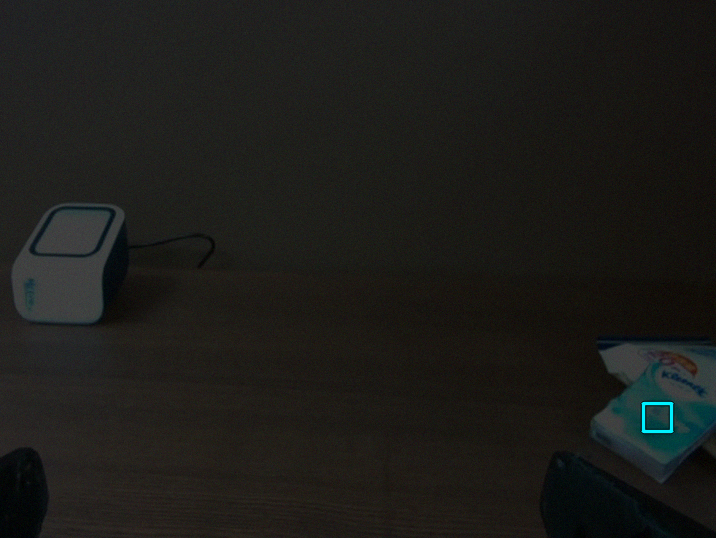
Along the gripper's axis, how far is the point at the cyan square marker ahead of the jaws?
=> About 210 millimeters.
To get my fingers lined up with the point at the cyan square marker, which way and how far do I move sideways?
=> Right by 247 millimeters.
